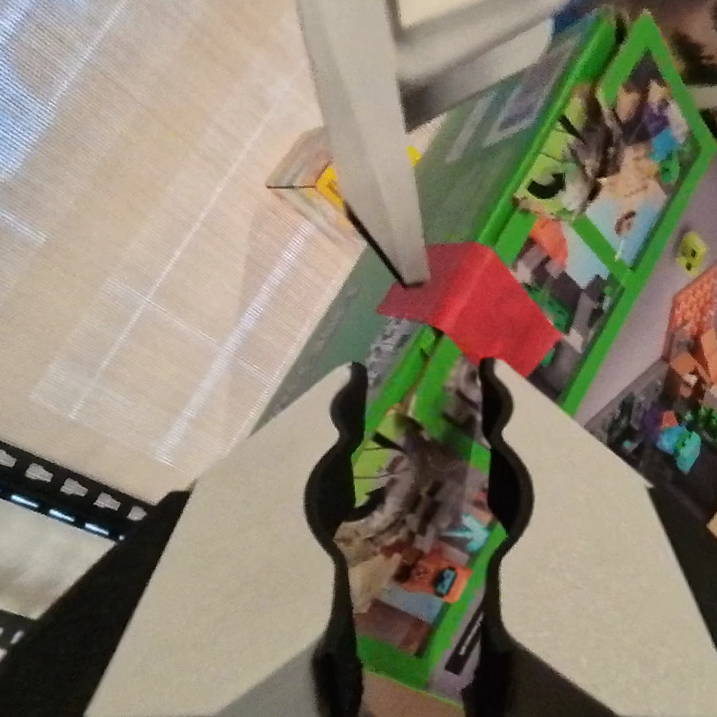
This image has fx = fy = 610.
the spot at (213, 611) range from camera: 7.5 centimetres
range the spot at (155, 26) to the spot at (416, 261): 52.3 centimetres
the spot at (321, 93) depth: 13.1 centimetres
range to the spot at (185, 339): 59.1 centimetres
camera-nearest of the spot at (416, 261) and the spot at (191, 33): the spot at (416, 261)
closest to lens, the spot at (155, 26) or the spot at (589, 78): the spot at (589, 78)
